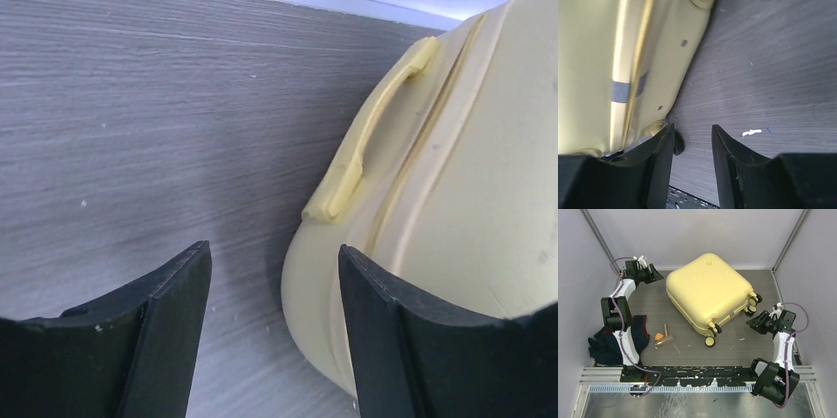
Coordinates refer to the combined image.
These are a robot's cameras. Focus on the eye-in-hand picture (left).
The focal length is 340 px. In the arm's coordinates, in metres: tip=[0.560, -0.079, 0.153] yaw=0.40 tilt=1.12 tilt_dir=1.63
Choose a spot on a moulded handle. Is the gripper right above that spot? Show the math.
Moulded handle: pixel (355, 138)
Spot straight below the gripper: (178, 250)
Gap right in the image ≈ 0.102 m
Gap up in the image ≈ 0.084 m
Image right, in the arm's axes = (cos(yaw), sin(yaw)) = (cos(0.40), sin(0.40)) = (0.921, 0.389)
Image up, in the arm's axes = (-sin(yaw), cos(yaw)) = (-0.389, 0.921)
Move = gap right × image right + gap up × image up = 0.102 × (0.921, 0.389) + 0.084 × (-0.389, 0.921) = (0.061, 0.117) m
Goal = tip + move = (0.560, -0.079) + (0.061, 0.117) = (0.621, 0.038) m
Length of the move = √(0.061² + 0.117²) = 0.132 m
Lined up (within 0.02 m)? 0.132 ≥ 0.02, so no
